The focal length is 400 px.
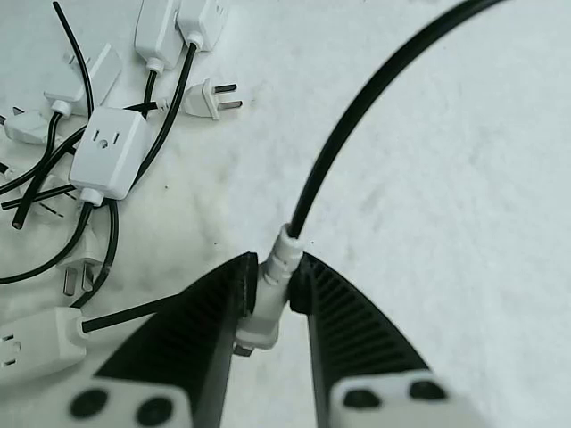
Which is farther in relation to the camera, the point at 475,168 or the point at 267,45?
the point at 267,45

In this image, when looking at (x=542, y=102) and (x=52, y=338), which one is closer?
(x=52, y=338)

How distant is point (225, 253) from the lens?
0.745ft

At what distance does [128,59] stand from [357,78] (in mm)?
159

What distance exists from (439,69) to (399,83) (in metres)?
0.03

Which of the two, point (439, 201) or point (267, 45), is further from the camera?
point (267, 45)

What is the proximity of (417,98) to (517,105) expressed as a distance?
0.188 feet

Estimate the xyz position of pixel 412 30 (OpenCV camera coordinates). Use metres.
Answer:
(0.087, -0.118, 0.270)

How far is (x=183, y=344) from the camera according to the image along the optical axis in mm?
92

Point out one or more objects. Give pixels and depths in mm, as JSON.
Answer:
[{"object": "two-prong plug", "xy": [268, 304], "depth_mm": 138}]

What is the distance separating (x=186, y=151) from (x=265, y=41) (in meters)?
0.10

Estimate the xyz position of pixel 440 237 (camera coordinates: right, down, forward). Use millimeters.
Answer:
(86, 15, 219)

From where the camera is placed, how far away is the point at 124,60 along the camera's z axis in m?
0.28

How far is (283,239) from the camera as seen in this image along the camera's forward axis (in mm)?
129

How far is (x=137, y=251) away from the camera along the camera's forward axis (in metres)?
0.23

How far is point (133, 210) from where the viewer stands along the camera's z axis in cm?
24.2

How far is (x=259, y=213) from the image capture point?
0.23m

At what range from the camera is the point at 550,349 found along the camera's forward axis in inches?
7.63
